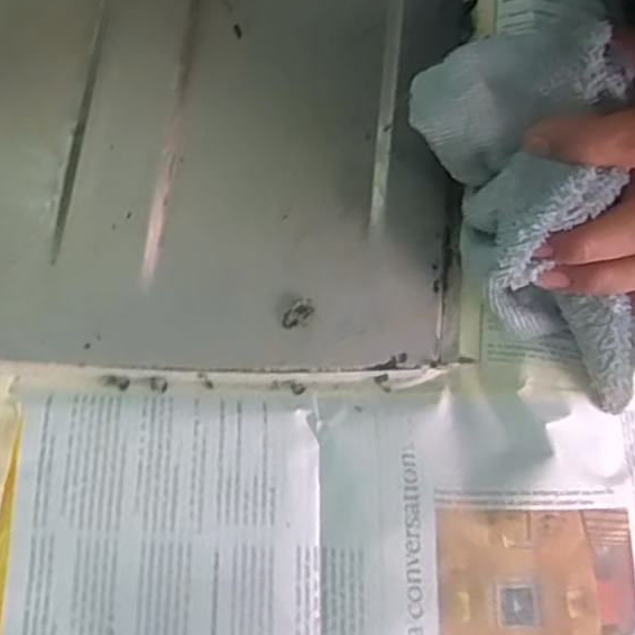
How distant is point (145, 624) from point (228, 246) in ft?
0.533

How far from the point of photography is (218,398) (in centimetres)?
32.9

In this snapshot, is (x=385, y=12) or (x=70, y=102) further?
(x=385, y=12)

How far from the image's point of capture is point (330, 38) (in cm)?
35.9

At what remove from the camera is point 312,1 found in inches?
14.12

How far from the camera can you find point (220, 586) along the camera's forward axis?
1.023 feet

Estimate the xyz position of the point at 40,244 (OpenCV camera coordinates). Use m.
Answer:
(-0.128, -0.034, 0.313)

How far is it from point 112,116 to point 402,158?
5.70 inches

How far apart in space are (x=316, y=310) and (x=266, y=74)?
123mm

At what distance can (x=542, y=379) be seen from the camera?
354 millimetres

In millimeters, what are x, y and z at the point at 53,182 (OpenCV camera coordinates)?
(-125, -64, 317)

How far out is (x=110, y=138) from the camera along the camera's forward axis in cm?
31.9

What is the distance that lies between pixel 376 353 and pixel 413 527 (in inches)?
2.92

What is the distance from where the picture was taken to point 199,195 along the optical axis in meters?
0.331

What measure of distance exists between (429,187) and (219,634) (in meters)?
0.220

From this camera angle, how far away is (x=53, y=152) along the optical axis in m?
0.320

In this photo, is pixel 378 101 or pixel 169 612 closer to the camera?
pixel 169 612

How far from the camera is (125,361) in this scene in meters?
0.317

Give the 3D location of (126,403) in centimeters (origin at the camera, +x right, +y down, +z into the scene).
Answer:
(-8.6, 3.8, 31.9)

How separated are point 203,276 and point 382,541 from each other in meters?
0.137

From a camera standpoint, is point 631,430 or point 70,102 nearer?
point 70,102
